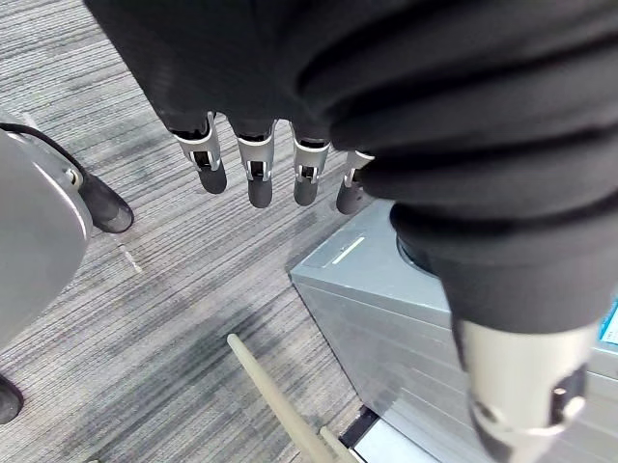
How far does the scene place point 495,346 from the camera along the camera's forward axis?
0.232ft

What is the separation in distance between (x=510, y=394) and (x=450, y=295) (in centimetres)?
3.5

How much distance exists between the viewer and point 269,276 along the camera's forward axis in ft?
2.238

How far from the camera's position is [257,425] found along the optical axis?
68.3 cm

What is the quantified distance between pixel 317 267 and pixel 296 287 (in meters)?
0.108

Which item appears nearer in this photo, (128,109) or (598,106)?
(598,106)

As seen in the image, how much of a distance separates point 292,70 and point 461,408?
54.2 centimetres

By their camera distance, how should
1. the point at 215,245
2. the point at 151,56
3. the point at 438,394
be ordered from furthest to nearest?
the point at 215,245 > the point at 438,394 > the point at 151,56

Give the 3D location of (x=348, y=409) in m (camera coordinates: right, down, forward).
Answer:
(0.090, 0.472, 0.817)

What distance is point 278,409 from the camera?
40.6cm

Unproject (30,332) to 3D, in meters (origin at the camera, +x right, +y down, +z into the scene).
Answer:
(-0.476, 0.152, 0.482)

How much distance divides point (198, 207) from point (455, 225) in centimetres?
60.9

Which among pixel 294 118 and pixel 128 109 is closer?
pixel 294 118

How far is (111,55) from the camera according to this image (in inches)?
20.39

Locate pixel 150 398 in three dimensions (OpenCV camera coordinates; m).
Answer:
(-0.326, 0.310, 0.573)

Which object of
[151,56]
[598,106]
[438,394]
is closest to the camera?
[598,106]

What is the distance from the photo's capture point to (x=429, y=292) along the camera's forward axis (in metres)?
0.377

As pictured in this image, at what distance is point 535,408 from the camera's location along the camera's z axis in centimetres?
7.9

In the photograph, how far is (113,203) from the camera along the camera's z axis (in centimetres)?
49.7

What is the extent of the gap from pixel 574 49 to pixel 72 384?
718 mm

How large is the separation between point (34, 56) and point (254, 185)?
1.898 feet

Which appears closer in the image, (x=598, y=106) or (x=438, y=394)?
(x=598, y=106)

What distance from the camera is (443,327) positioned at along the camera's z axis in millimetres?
357
